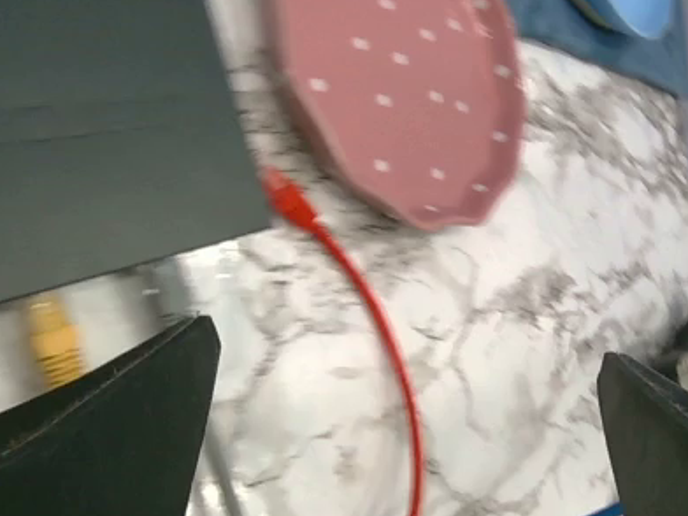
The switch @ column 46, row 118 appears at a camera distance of 8.7 inches.
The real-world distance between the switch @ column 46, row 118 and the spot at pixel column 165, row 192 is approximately 1.7 inches.
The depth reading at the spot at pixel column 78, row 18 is 9.2 inches.
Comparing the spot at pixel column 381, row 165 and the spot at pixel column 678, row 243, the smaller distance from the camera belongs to the spot at pixel column 381, row 165.
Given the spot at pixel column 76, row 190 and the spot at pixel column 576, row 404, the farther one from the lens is the spot at pixel column 576, row 404.
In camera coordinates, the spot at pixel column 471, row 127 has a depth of 15.9 inches.
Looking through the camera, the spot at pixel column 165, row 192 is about 9.7 inches away.
